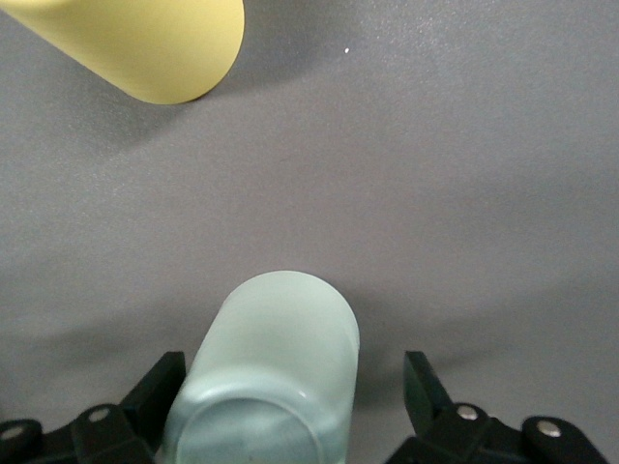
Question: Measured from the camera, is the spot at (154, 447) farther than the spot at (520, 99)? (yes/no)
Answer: no

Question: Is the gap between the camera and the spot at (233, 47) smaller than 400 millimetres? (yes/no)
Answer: yes

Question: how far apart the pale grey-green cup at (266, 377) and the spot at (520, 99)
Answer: Best guess: 164 millimetres.

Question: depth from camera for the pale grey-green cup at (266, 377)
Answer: That's 106 millimetres.

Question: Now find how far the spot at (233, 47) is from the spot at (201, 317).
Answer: Around 129 millimetres.

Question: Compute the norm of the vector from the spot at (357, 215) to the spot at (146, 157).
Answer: Somewhere around 106 millimetres.

